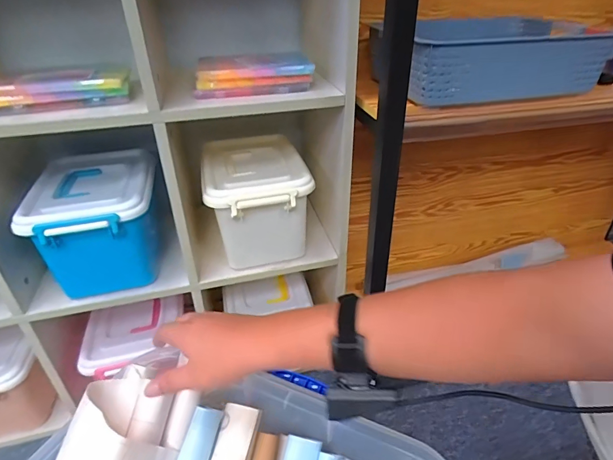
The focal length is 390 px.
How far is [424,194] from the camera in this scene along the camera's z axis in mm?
1020

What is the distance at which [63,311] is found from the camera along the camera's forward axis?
72.1 cm

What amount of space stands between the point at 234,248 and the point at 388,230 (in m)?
0.292

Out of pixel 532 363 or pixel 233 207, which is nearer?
pixel 532 363

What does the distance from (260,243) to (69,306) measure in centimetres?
35.2

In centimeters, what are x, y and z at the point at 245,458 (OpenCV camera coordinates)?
(-7.3, 27.5, 48.2)

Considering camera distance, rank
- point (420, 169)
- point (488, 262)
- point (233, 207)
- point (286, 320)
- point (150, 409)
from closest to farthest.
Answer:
point (286, 320) < point (150, 409) < point (233, 207) < point (420, 169) < point (488, 262)

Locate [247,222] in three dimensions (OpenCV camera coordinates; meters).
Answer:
(-0.107, -0.013, 0.725)

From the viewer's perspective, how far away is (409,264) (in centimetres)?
113.7

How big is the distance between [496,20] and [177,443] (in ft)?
2.985

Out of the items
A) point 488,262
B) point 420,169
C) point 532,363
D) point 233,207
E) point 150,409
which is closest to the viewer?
point 532,363

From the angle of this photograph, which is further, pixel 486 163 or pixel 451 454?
pixel 486 163

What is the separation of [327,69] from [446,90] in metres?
0.225

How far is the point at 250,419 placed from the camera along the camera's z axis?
49.6cm

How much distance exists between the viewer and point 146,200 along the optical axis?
67.0 centimetres

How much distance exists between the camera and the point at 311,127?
2.888ft

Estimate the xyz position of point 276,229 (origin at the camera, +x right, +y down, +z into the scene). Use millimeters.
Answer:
(-57, -2, 751)

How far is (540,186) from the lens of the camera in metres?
1.089

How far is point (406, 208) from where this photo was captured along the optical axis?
3.401ft

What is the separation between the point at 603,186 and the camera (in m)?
1.140

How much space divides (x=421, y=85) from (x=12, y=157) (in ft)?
2.450

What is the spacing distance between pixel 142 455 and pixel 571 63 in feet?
2.632

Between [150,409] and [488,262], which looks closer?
[150,409]
